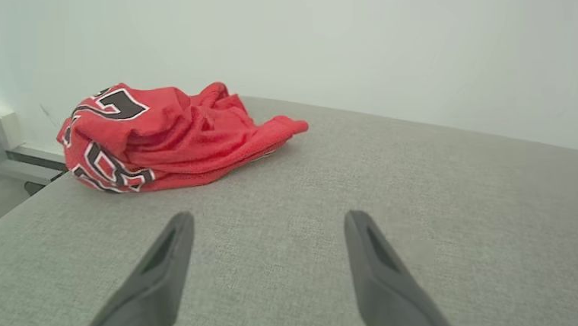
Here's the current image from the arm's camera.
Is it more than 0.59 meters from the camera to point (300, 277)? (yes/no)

no

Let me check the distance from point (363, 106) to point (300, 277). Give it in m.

0.518

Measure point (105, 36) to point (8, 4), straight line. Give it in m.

0.240

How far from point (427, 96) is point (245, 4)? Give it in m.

0.359

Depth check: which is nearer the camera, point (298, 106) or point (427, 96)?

point (298, 106)

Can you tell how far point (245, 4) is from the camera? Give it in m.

0.684

